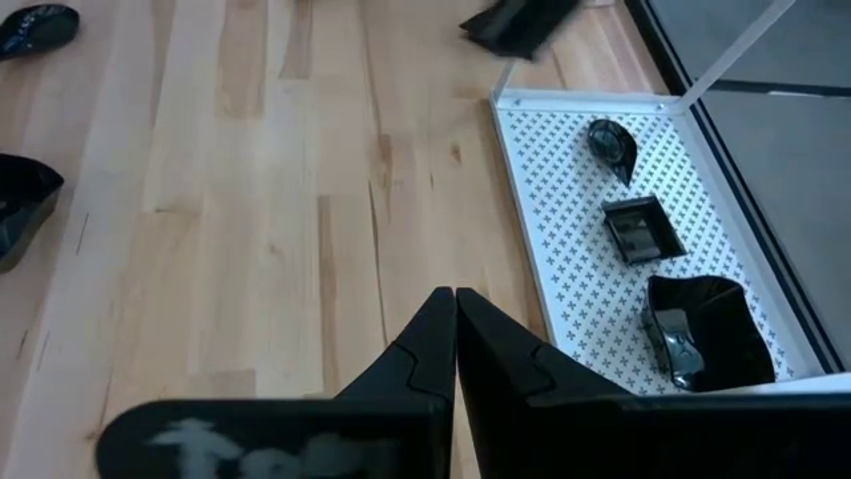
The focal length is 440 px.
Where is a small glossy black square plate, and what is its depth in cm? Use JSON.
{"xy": [645, 237], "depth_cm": 38.6}
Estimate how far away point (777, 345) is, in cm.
36.8
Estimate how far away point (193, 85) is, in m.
0.384
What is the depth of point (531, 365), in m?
0.067
